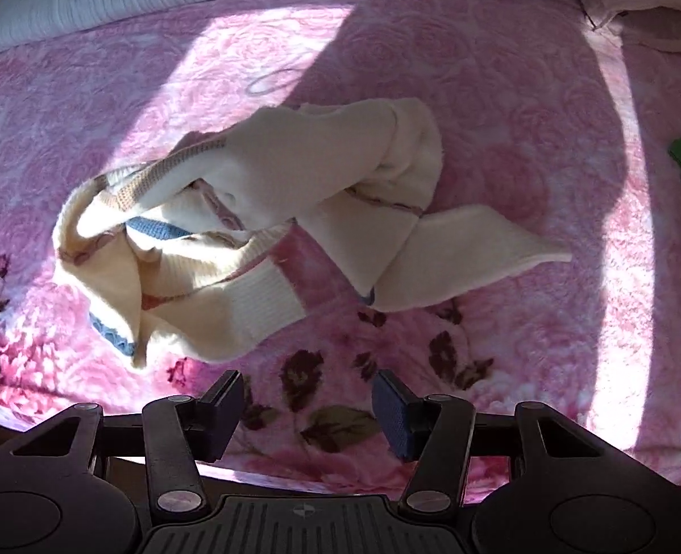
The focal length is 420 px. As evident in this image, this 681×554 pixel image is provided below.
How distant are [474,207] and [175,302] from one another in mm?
341

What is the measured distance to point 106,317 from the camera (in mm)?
389

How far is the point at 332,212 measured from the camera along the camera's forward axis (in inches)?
17.24

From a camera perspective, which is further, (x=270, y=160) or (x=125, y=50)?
(x=125, y=50)

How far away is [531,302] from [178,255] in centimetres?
38.8

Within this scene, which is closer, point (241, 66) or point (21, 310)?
point (21, 310)

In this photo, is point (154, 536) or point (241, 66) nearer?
point (154, 536)

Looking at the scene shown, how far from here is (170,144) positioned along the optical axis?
0.558 metres

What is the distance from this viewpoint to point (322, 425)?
380 mm

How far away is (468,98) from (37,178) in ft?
2.275

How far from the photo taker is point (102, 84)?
2.095ft

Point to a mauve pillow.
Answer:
(675,15)

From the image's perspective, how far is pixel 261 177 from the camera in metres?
0.378

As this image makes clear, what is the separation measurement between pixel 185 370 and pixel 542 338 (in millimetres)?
374

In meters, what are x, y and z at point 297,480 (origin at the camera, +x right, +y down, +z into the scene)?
(-0.036, 0.195, 0.365)

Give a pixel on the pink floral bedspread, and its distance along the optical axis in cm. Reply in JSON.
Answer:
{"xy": [505, 123], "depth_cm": 49.7}

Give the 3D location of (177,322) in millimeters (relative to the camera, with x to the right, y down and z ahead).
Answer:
(-171, 50, 416)

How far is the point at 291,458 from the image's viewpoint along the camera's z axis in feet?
1.216

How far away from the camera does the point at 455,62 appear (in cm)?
54.7

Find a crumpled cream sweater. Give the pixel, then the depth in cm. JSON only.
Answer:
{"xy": [246, 224], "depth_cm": 41.1}
